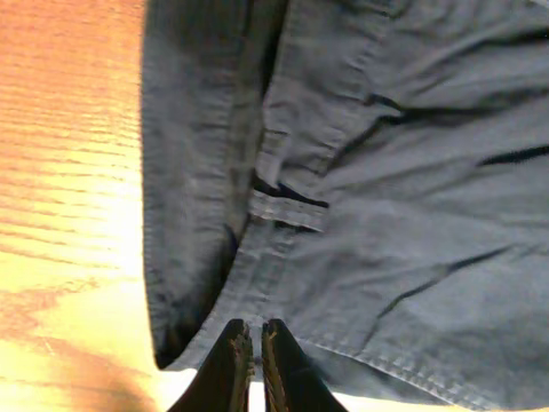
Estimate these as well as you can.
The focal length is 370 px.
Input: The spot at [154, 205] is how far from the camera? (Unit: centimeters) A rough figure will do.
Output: 17 cm
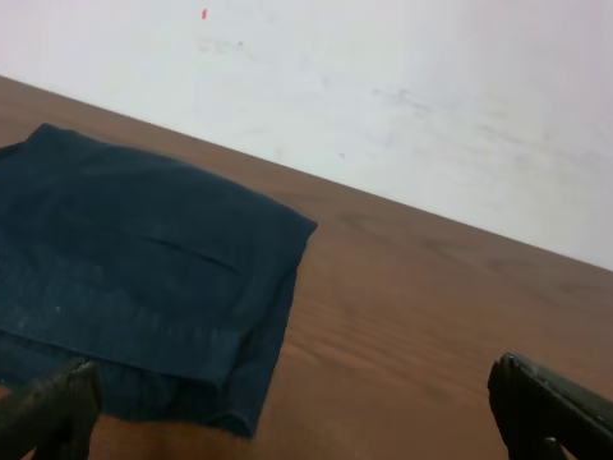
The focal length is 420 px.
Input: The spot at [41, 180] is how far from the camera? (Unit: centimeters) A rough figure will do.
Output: 31 cm
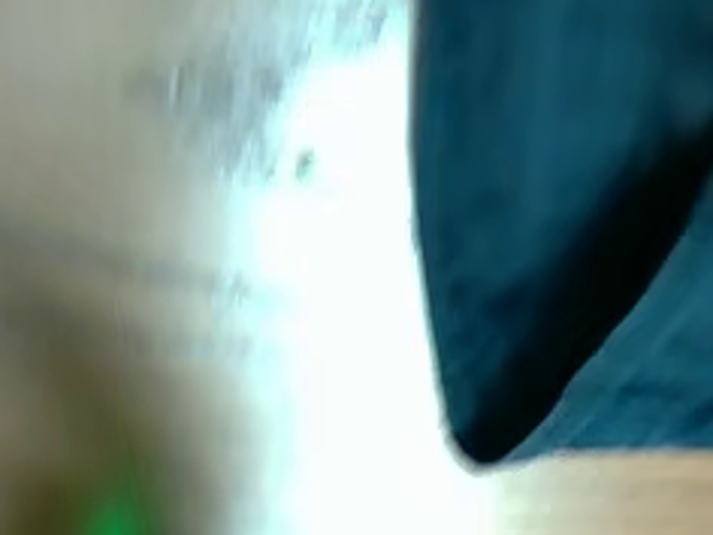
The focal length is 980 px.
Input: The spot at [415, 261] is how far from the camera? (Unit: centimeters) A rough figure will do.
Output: 18 cm
